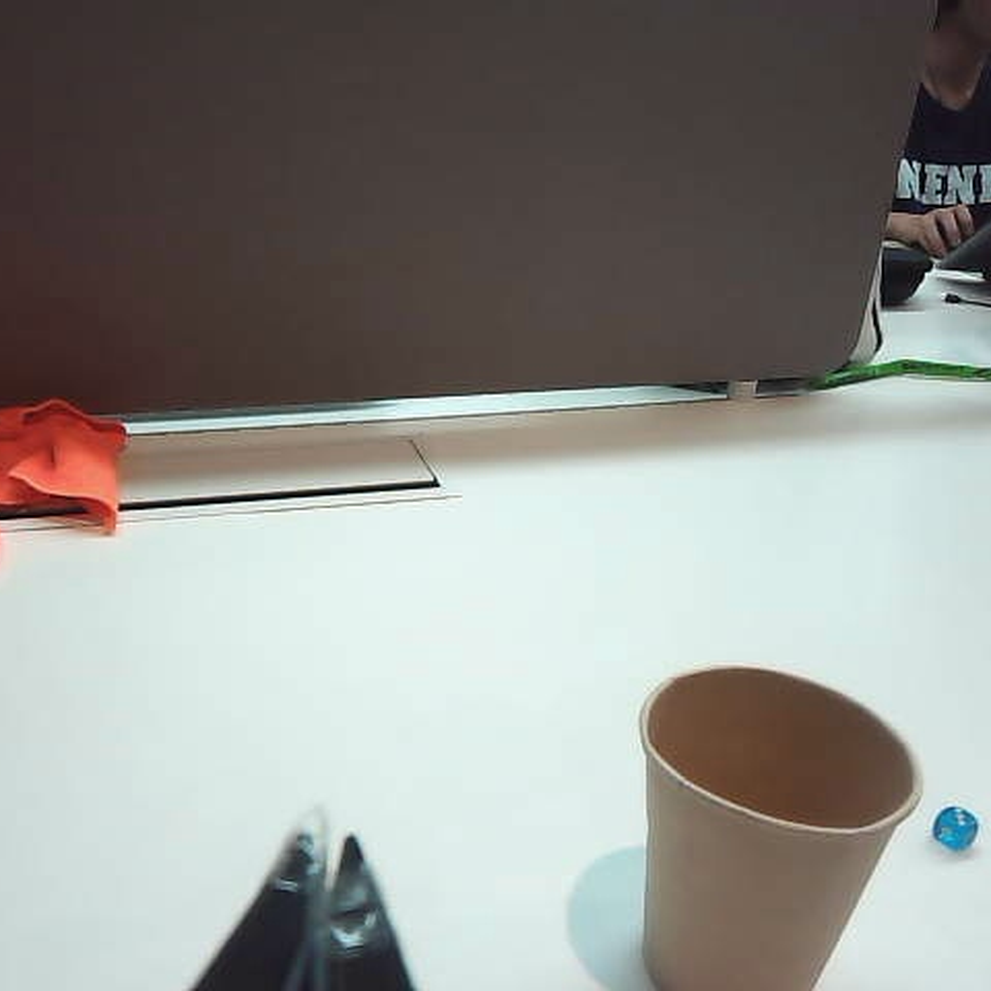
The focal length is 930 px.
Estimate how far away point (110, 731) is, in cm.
41.5
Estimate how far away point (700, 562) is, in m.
0.570
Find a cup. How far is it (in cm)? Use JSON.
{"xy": [769, 837], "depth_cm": 24.6}
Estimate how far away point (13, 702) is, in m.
0.432
